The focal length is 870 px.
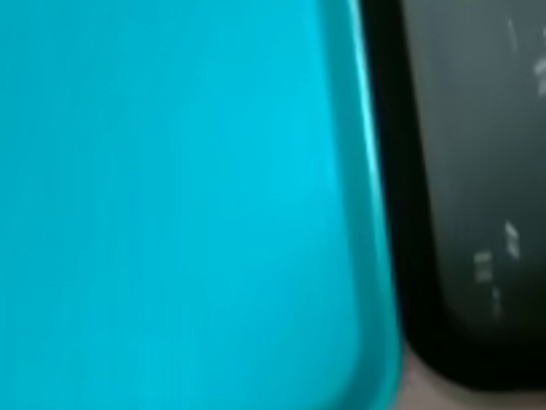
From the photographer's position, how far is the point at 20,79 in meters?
0.334

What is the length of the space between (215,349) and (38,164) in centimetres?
9.8

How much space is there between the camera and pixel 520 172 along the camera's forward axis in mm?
293

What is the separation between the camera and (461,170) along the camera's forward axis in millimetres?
297

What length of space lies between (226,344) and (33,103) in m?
0.118

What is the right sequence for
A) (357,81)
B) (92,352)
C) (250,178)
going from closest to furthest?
(357,81) < (250,178) < (92,352)

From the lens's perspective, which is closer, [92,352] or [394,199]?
[394,199]

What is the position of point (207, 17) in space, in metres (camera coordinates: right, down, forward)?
(-0.024, -0.069, 0.312)

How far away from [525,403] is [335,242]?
3.17 inches

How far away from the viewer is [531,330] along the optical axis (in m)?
0.298

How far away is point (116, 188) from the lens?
1.078 feet

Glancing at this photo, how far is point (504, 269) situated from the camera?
298 mm

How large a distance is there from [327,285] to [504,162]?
74 millimetres

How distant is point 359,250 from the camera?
0.304 m

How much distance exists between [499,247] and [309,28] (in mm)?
98

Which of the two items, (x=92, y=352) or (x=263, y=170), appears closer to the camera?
(x=263, y=170)

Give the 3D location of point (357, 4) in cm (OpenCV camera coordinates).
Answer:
(2.8, -6.8, 29.1)

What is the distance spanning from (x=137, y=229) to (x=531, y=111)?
5.76 inches

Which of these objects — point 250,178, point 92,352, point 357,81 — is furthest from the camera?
point 92,352

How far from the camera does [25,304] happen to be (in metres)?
0.345

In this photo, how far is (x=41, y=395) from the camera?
1.141 feet

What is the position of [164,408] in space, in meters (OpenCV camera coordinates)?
(-0.041, 0.075, 0.335)
